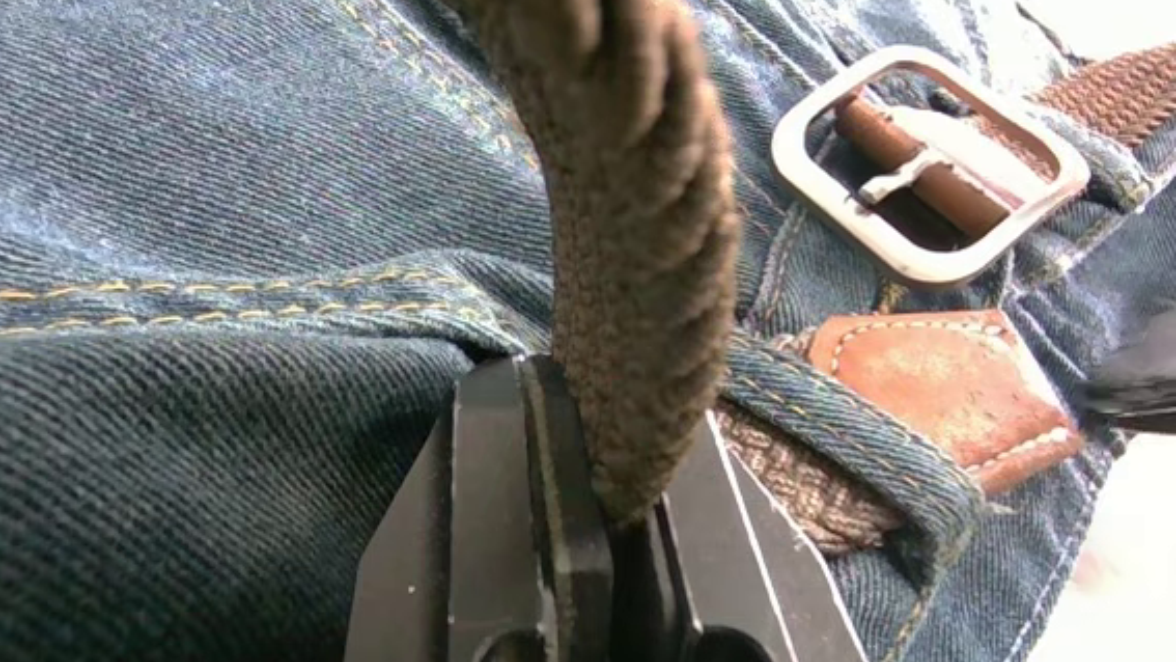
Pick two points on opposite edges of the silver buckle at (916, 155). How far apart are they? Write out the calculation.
True size ≈ 4.6 cm
Edges: (827, 81), (1017, 239)
Apparent size = √((1017 - 827)² + (239 - 81)²) = 247 px
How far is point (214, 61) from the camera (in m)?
0.11
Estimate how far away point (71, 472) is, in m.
0.07
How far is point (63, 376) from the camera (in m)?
0.07
